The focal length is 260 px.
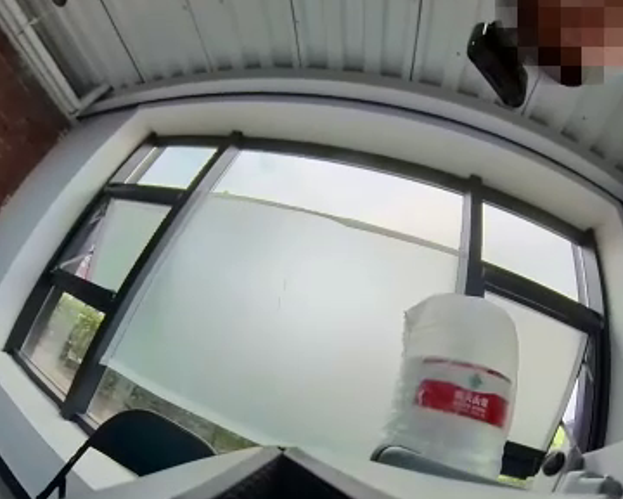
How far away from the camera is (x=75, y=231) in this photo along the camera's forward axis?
1544mm

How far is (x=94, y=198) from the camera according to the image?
1.698 meters

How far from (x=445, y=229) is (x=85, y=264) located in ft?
8.090

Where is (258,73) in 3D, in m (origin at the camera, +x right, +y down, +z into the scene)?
(-0.317, -1.194, 1.665)

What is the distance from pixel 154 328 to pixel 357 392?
1063mm

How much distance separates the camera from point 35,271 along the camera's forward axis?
127.2cm

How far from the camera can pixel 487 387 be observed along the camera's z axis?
39.6 centimetres

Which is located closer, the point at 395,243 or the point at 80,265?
the point at 395,243

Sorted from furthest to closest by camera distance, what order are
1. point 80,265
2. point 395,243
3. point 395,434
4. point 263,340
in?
point 80,265
point 395,243
point 263,340
point 395,434

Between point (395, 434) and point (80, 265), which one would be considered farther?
point (80, 265)

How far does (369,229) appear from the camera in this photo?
1.414m

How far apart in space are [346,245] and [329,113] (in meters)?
0.830

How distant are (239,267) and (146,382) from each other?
30.12 inches

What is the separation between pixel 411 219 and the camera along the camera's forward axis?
57.55 inches

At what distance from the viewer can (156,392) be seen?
0.985m

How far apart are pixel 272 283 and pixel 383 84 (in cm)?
129.6

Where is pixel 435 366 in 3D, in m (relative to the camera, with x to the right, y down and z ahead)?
(0.240, 0.209, 0.443)

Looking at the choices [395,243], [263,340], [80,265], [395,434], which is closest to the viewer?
[395,434]

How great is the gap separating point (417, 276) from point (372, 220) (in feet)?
1.297

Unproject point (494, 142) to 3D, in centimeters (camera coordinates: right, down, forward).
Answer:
(99.6, -62.4, 133.5)

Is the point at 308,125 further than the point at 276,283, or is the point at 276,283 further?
the point at 308,125

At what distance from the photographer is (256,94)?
5.621ft

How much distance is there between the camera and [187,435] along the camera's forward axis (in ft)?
1.798
